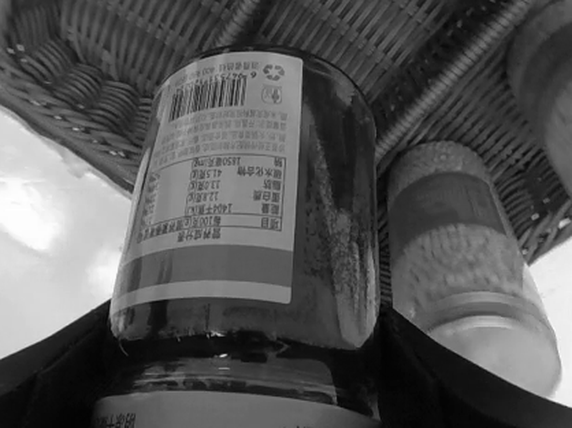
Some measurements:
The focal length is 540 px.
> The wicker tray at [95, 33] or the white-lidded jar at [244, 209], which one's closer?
white-lidded jar
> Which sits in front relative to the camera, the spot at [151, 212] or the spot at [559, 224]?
spot at [151, 212]
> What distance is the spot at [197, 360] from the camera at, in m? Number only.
0.088
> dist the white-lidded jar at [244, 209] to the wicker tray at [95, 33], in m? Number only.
0.239
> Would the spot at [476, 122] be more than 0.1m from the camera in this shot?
yes
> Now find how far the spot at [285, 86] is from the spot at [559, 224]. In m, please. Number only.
0.210
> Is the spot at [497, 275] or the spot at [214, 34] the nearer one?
spot at [497, 275]
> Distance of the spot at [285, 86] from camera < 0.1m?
no
